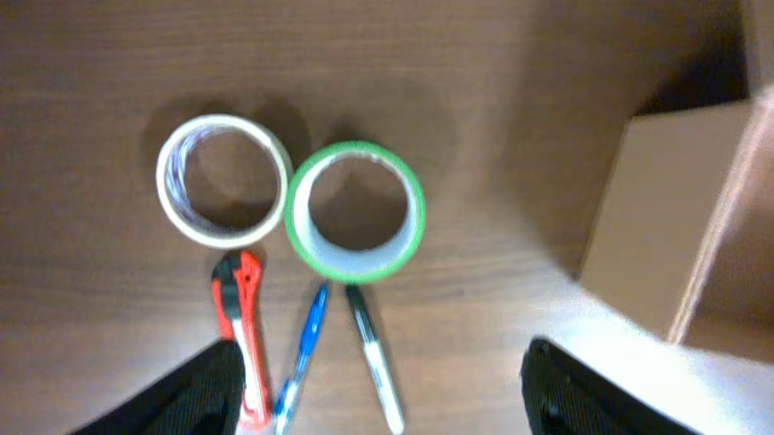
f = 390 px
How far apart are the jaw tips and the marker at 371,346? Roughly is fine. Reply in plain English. The Euclidean distance from the gripper fingertips to the marker at 371,346 is 22 cm.
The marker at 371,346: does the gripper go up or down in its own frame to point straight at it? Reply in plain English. In the end effector's frame, pointing straight at the marker at 371,346 requires the gripper to move down.
